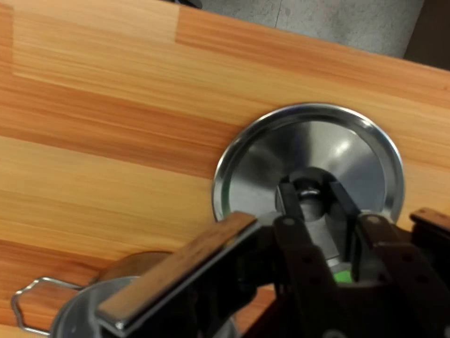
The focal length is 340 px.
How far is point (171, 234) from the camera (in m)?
0.187
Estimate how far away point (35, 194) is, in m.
0.178
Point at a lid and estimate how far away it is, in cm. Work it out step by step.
Position in the image: (310, 135)
Endpoints: (219, 161), (401, 161)
Apparent size = 401 − 219 = 182 px
Real size ≈ 9.0 cm
Distance from the camera = focal length × real size ÷ apparent size = 340 × 9.0 ÷ 182 = 16.8 cm
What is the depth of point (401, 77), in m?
0.160
